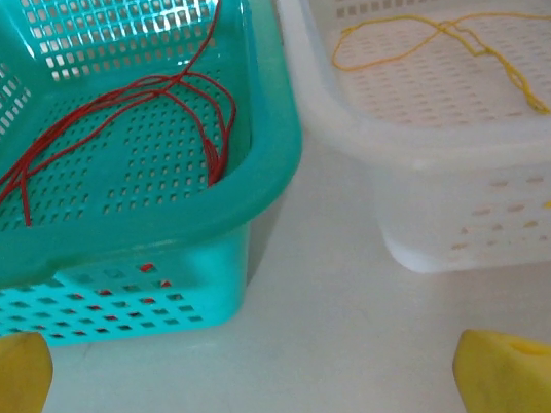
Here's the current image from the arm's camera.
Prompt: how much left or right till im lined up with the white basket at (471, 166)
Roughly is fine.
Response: right by 5 cm

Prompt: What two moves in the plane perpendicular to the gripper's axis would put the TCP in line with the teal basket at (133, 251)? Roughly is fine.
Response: left by 3 cm and up by 2 cm

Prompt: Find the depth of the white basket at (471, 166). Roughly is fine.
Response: roughly 9 cm

